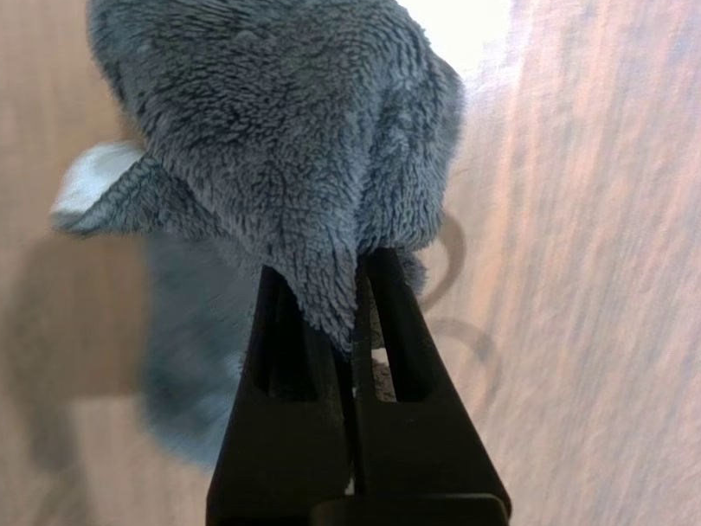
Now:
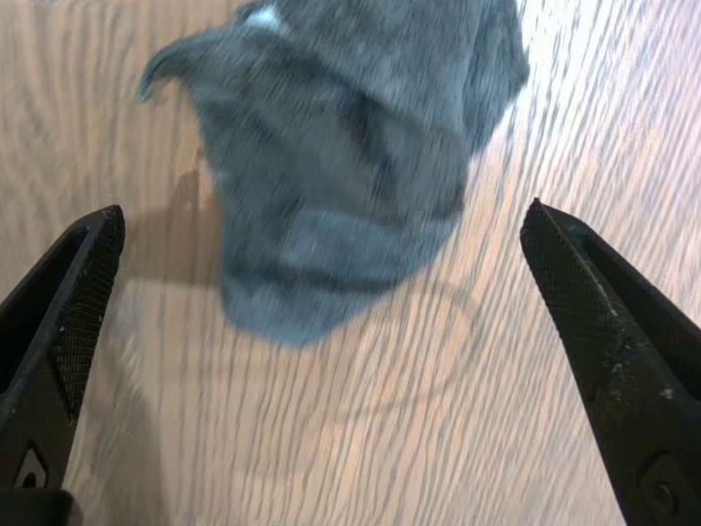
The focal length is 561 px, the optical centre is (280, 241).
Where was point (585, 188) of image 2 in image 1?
[615, 216]
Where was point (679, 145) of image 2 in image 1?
out of view
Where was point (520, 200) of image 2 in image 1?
[537, 241]
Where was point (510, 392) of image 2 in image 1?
[543, 464]
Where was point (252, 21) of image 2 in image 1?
moved
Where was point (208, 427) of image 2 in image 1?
out of view
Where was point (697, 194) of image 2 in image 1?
out of view
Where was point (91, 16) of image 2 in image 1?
out of view
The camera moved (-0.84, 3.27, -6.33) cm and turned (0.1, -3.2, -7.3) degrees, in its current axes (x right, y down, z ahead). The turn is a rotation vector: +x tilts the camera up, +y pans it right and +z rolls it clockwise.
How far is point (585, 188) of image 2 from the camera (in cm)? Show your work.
Match in image 1: (615, 216)
Lens distortion: small
Corrected for the turn = (615, 216) rotated by (-0.1, 3.2, 7.3) degrees = (659, 262)
Disparity in x = 659 − 585 = 74 px
Pixels from centre = 659 − 280 = 379 px
Depth = (focal length × move right − pixels from centre × move ahead) / disparity = (561 × (-0.84) − 379 × (-6.33)) / 74 = (-471.24 − (-2399.07)) / 74 = 1927.83 / 74 = 26.1 cm
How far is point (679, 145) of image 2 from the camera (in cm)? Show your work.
Match in image 1: out of view, so can't triangulate
Estimated depth ≈ 25.1 cm
